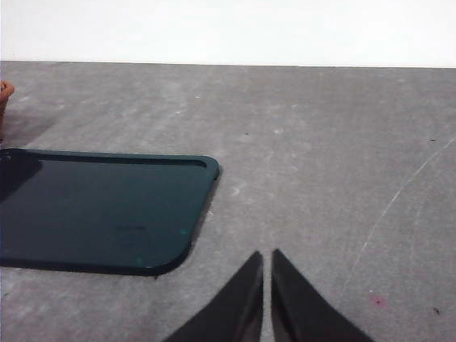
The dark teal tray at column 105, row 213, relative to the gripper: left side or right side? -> left
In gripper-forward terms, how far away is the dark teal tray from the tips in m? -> 0.189
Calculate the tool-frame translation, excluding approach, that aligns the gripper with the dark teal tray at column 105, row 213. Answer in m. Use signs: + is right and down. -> -0.143, 0.078
